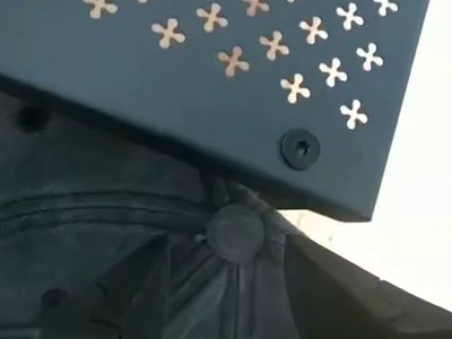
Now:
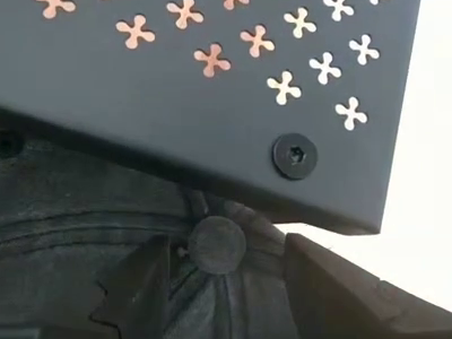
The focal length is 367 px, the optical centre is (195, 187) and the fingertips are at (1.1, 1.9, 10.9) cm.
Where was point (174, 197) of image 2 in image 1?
[195, 183]
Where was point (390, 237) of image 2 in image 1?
[383, 223]
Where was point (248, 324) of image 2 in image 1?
[254, 309]
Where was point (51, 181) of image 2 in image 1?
[74, 159]
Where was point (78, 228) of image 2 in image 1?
[100, 206]
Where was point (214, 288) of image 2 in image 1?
[227, 274]
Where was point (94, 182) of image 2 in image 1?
[116, 163]
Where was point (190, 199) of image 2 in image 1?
[212, 186]
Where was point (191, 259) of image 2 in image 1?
[208, 245]
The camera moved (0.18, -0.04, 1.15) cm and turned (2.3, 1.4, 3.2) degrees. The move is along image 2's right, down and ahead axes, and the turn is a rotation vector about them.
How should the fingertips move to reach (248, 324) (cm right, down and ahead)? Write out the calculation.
Same point in image 1: (254, 309)
Lens distortion: small
With the camera's turn undone = (254, 309) rotated by (-2.3, -1.4, -3.2) degrees = (253, 322)
Disparity in x = 253 − 248 = 5 px, too small to triangulate
Depth ≈ 12.4 cm
Right of the camera = (x − centre x) × depth / focal length = (248 − 195) × 12.4 / 367 = 1.8 cm
Down from the camera = (y − centre y) × depth / focal length = (324 − 187) × 12.4 / 367 = 4.6 cm
From the fingertips = (right, down, depth) − fingertips = (1.8, 4.6, 12.4) − (1.1, 1.9, 10.9) = (0.7, 2.7, 1.5) cm
Would closing now pinch that exact spot? no
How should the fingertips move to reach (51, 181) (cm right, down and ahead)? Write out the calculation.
Same point in image 1: (74, 159)
Lens distortion: small, but the parallax is too slight for a reliable depth
Depth ≈ 11.4 cm
Right of the camera = (x − centre x) × depth / focal length = (51 − 195) × 11.4 / 367 = -4.5 cm
Down from the camera = (y − centre y) × depth / focal length = (181 − 187) × 11.4 / 367 = -0.2 cm
From the fingertips = (right, down, depth) − fingertips = (-4.5, -0.2, 11.4) − (1.1, 1.9, 10.9) = (-5.6, -2.1, 0.5) cm
Would closing now pinch that exact spot? no
